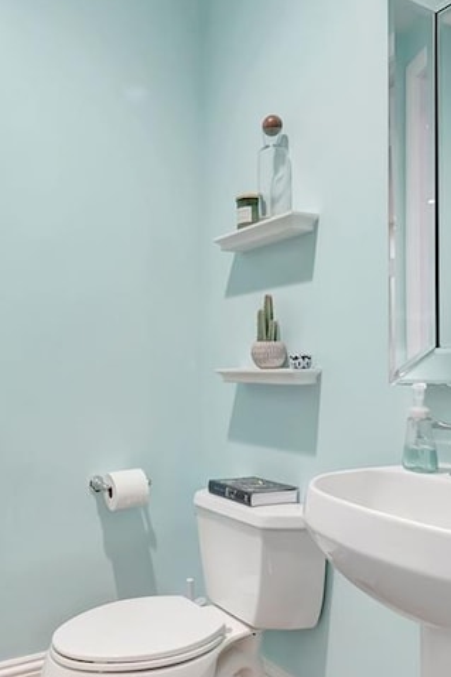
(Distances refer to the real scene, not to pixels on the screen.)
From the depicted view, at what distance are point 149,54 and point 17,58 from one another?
47 centimetres

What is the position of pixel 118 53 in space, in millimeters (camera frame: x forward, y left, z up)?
(2126, 364, 953)

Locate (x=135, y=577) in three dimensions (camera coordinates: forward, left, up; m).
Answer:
(2.10, 0.31, -0.80)

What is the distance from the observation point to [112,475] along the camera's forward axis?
1973mm

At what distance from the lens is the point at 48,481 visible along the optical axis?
194 centimetres

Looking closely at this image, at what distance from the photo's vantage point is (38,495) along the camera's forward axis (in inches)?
75.5

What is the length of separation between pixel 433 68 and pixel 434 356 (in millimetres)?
642

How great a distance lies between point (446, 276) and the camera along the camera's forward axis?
4.68 feet

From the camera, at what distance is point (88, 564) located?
2.00m

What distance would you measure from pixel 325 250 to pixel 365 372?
36 centimetres

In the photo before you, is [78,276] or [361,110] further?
[78,276]

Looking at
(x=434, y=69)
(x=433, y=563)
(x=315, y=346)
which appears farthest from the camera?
(x=315, y=346)

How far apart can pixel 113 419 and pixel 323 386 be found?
2.38 ft

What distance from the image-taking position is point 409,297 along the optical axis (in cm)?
149

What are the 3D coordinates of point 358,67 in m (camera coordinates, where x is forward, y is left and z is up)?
(1.65, -0.33, 0.68)

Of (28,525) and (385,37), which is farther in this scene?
(28,525)

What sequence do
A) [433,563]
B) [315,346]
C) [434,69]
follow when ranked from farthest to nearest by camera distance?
[315,346]
[434,69]
[433,563]

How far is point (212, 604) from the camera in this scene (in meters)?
1.89

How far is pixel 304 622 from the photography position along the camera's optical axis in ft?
5.57

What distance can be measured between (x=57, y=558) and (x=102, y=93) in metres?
1.51

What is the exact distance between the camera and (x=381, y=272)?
157cm

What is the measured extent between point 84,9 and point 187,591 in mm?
1964

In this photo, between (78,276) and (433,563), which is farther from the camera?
(78,276)
